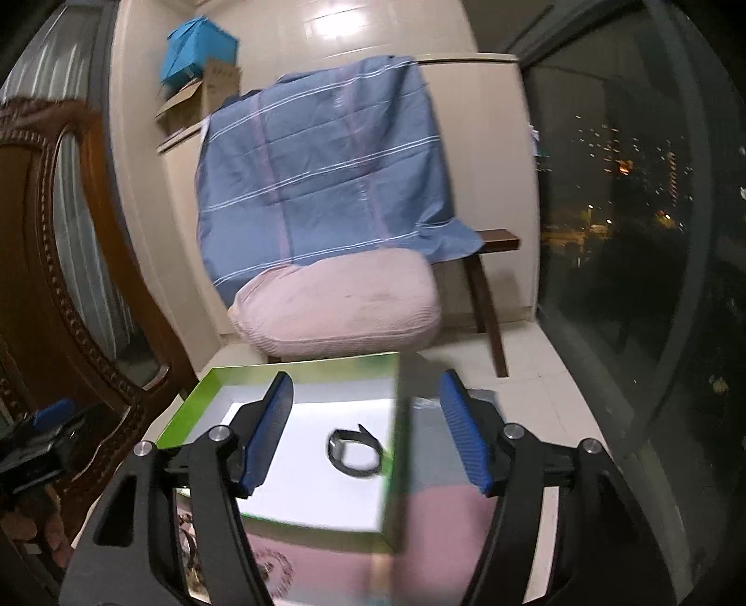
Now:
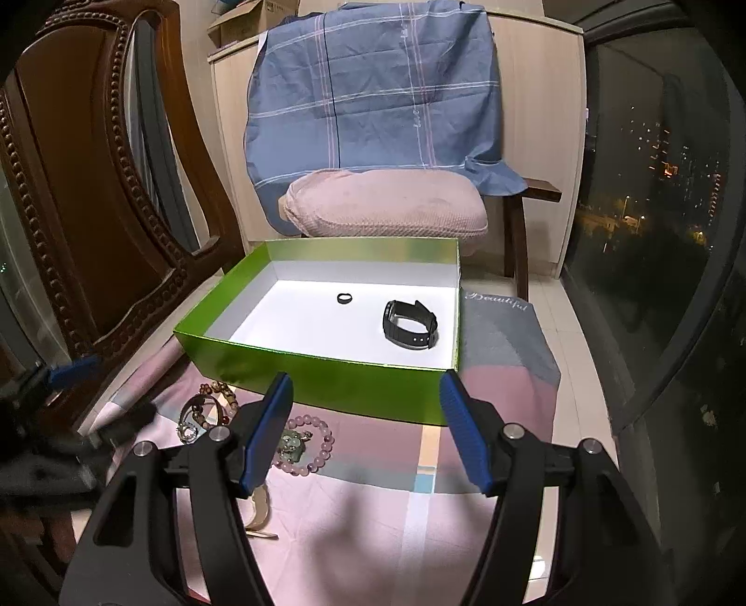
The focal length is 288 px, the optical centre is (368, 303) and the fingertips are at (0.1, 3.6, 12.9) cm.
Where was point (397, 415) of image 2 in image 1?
[345, 551]
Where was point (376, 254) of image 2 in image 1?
[318, 376]
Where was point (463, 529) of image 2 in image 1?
out of view
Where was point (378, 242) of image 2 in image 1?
[318, 364]
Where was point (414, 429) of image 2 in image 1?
[365, 560]
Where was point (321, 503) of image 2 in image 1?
out of view
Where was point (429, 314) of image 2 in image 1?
[373, 439]
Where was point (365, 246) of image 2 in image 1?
[306, 369]
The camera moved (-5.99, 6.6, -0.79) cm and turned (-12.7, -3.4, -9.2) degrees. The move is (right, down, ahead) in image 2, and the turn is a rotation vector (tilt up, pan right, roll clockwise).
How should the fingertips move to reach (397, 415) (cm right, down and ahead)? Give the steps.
In image 1: (345, 551)
Lens distortion: too large to triangulate
Estimated depth ≈ 22.2 cm
Right of the camera ≈ 2.3 cm
Down from the camera ≈ 9.2 cm
From the fingertips = (right, down, depth) − fingertips = (2.3, 9.2, 22.2) − (0.1, 3.6, 12.9) = (2.2, 5.6, 9.3) cm
Is that point where the fingertips would close? no
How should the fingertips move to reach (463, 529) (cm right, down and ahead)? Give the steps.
In image 1: out of view, so can't triangulate
Estimated depth ≈ 14.4 cm
Right of the camera ≈ 6.5 cm
Down from the camera ≈ 15.7 cm
From the fingertips = (right, down, depth) − fingertips = (6.5, 15.7, 14.4) − (0.1, 3.6, 12.9) = (6.4, 12.1, 1.5) cm
Is that point where the fingertips would close? no
